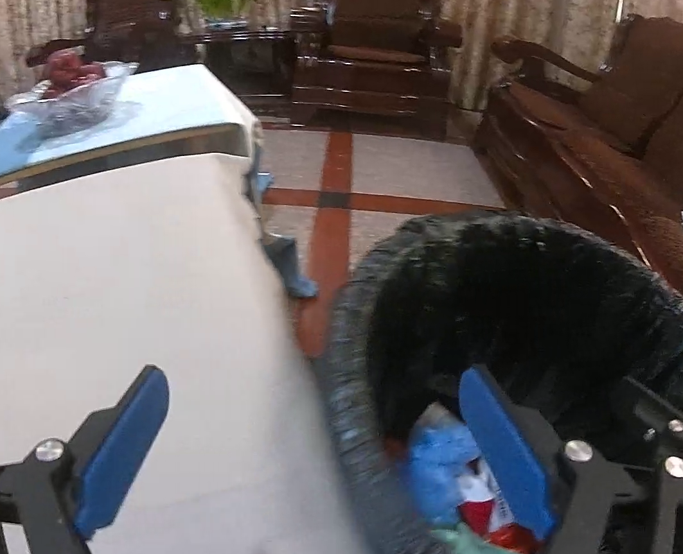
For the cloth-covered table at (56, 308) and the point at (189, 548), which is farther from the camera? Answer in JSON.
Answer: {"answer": "cloth-covered table at (56, 308)"}
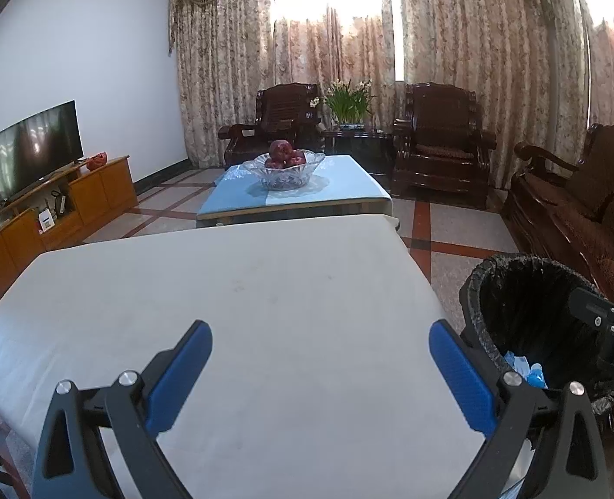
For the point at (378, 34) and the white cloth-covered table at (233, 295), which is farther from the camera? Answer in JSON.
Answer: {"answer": "point at (378, 34)"}
